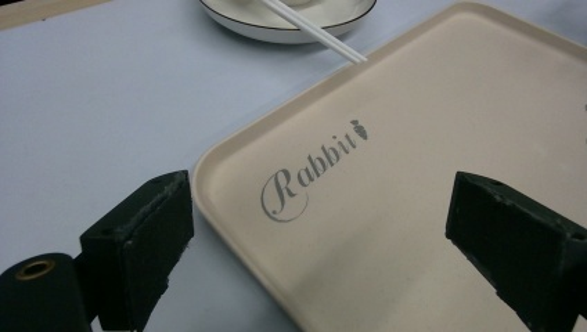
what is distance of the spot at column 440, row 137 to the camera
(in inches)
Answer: Approximately 9.1 in.
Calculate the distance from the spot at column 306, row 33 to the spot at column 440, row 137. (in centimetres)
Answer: Approximately 13.4 cm.
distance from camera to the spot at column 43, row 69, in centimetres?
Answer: Approximately 24.6 cm.
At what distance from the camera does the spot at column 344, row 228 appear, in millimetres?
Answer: Approximately 182 mm.
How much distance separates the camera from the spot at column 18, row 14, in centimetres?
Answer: Approximately 28.6 cm.
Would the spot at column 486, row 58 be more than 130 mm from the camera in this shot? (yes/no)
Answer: Yes.
